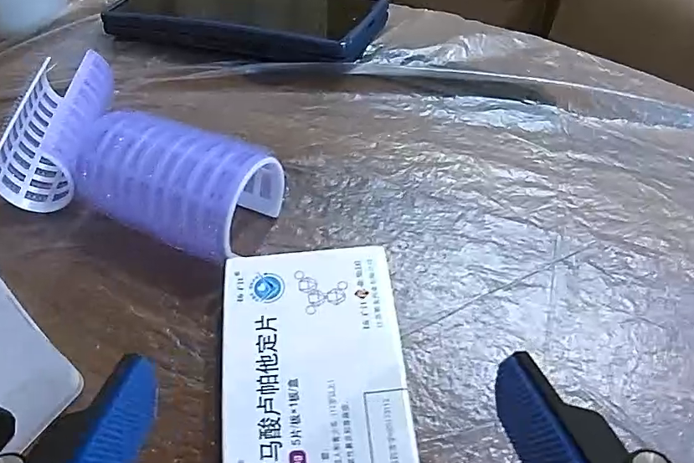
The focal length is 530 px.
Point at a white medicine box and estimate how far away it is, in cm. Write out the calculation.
Pixel: (326, 414)
Edge pixels: (220, 419), (410, 404)
Size in the image = sqrt((410 - 220)^2 + (419 - 404)^2) = 191 px
Actual size ≈ 5.5 cm
Distance from the camera = focal length * actual size / size in the image = 530 * 5.5 / 191 = 15.3 cm
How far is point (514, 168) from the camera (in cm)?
21.3
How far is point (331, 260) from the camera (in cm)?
17.7
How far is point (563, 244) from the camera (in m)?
0.19
